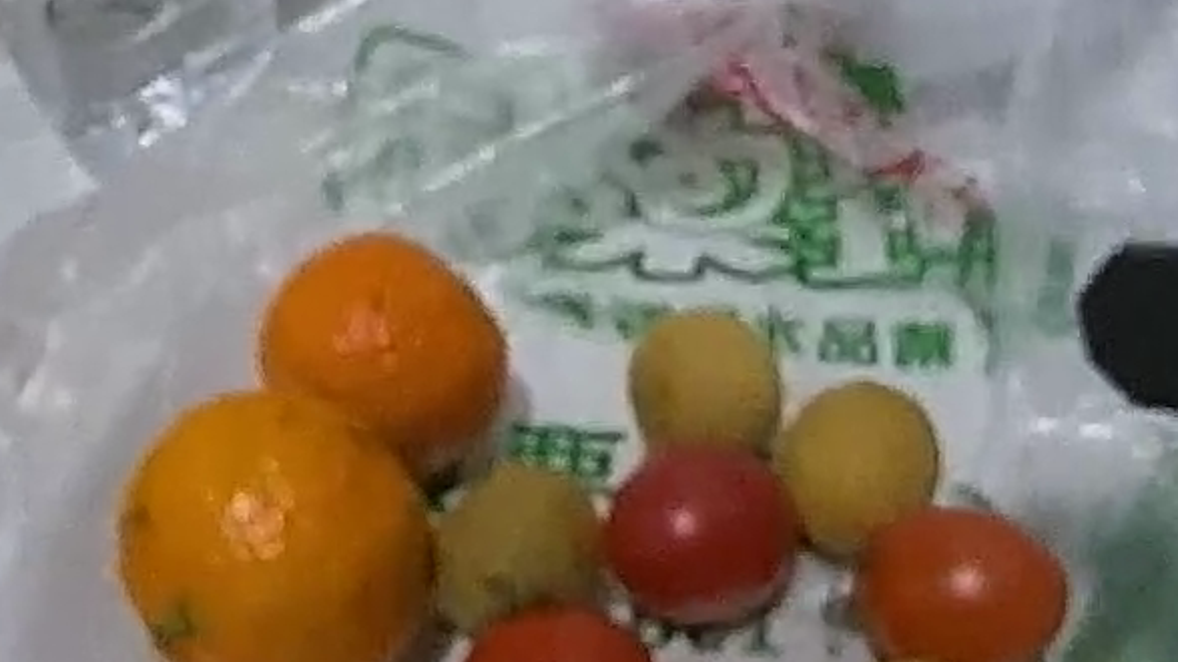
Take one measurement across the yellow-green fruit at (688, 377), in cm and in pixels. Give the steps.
True span ≈ 2.4 cm
Endpoints: (628, 373), (782, 385)
Span in pixels = √((782 − 628)² + (385 − 373)²) = 154 px
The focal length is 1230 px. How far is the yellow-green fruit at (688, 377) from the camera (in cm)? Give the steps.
Depth = focal length × true span / span in pixels = 1230 × 2.4 / 154 = 19.2 cm
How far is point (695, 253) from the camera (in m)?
0.241
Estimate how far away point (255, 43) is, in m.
0.277
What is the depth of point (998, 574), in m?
0.159
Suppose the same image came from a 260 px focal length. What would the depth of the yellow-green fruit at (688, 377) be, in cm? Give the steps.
Depth = focal length × true span / span in pixels = 260 × 2.4 / 154 = 4.1 cm
